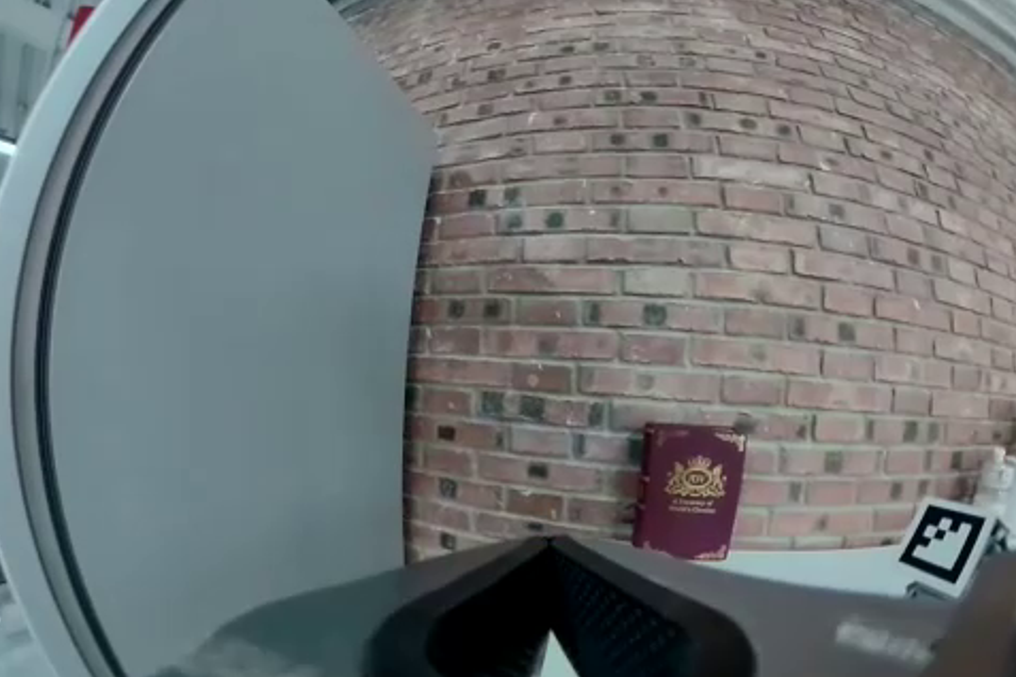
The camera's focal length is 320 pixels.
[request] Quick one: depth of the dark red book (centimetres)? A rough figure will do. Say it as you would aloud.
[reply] forty-five centimetres
